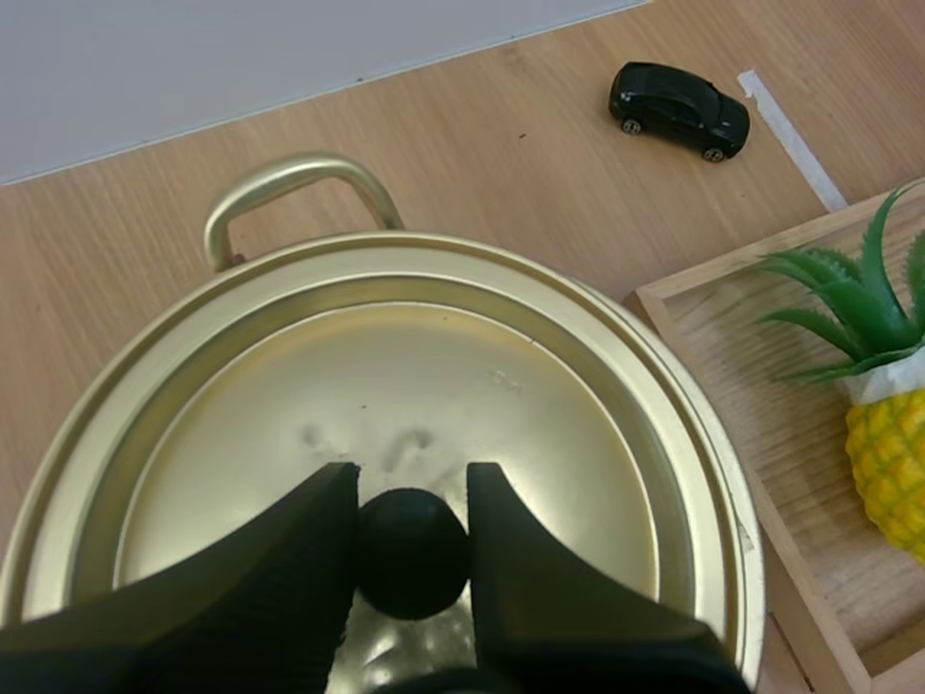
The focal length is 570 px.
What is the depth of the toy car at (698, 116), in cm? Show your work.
Real size ≈ 6.7 cm
Edge pixels: (613, 87), (747, 133)
Size in pixels = √((747 - 613)² + (133 - 87)²) = 142 px
Depth = focal length · real size / size in pixels = 570 · 6.7 / 142 = 26.9 cm
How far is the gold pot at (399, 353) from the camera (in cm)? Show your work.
Real size ≈ 16.7 cm
Edge pixels: (94, 382), (723, 433)
Size in pixels = √((723 - 94)² + (433 - 382)²) = 631 px
Depth = focal length · real size / size in pixels = 570 · 16.7 / 631 = 15.1 cm
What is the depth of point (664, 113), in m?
0.256
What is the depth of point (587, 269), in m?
0.248
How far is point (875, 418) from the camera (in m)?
0.192
